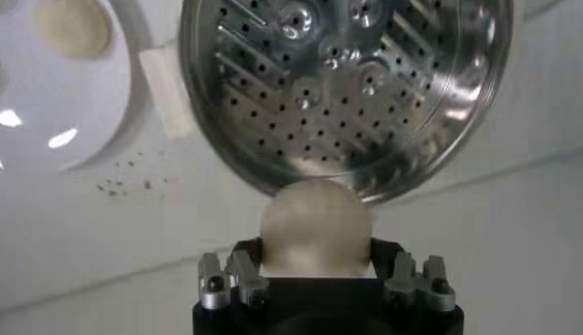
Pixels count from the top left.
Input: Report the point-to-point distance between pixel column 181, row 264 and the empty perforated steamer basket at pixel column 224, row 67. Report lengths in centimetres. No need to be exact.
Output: Straight line: 39 centimetres.
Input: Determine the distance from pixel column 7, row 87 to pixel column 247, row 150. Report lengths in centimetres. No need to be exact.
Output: Looks like 34 centimetres.
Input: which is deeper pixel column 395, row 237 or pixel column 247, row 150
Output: The more distant is pixel column 395, row 237.
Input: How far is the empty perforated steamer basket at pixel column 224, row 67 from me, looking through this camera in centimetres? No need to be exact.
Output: It's 36 centimetres away.
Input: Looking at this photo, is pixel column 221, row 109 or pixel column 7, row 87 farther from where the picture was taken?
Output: Pixel column 7, row 87 sits farther back.
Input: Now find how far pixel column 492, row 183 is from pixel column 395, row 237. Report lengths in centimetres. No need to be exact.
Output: Looks like 23 centimetres.
